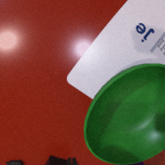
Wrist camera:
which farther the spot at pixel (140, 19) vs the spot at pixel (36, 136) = the spot at pixel (36, 136)
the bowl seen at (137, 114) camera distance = 22 centimeters
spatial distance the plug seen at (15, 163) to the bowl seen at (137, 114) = 28 centimeters
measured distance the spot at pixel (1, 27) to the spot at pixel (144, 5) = 20 centimeters
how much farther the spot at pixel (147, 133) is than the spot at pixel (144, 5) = 6 centimeters
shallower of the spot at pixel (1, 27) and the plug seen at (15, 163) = the spot at pixel (1, 27)
